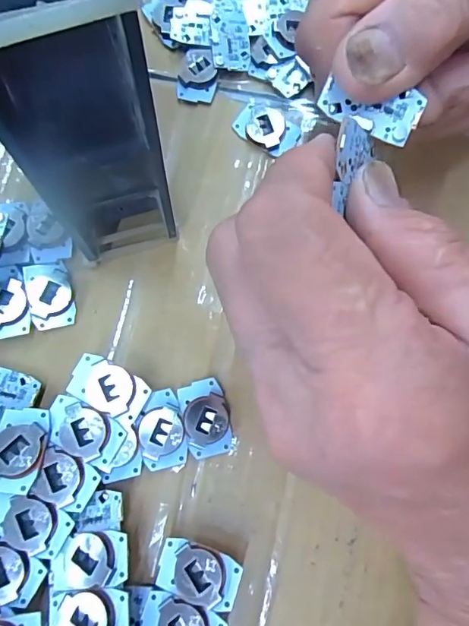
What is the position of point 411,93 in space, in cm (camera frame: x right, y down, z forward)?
(5.3, -6.6, 13.5)

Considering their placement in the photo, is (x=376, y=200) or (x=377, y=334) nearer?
(x=377, y=334)

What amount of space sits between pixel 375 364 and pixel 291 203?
0.122 ft

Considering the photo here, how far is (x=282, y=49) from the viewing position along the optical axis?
8.15 inches

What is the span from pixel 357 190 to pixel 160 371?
10.8 centimetres

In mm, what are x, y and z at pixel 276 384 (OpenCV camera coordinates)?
(9, 16, 99)

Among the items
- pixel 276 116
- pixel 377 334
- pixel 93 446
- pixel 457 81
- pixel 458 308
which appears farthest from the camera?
pixel 276 116

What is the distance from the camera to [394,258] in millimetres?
116

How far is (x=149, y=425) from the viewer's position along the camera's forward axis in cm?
17.5

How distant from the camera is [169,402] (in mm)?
180

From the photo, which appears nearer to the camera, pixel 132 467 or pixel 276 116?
pixel 132 467

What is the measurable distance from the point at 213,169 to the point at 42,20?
0.119m

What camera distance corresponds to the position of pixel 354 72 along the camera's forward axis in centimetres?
12.5

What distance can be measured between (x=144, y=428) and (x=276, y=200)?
0.114 m

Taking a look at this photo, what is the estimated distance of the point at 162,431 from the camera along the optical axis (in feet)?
0.578

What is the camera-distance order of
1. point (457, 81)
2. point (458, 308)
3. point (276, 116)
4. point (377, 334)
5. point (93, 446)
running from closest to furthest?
point (377, 334)
point (458, 308)
point (457, 81)
point (93, 446)
point (276, 116)

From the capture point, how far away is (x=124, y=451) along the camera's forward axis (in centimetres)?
17.2

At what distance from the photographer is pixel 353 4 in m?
0.132

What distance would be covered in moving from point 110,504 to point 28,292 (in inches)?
3.59

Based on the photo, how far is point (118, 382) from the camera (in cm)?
17.1

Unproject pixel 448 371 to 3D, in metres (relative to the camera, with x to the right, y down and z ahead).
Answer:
(0.039, 0.010, 0.081)

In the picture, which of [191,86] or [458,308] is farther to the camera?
[191,86]

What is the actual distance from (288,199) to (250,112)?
0.132 metres
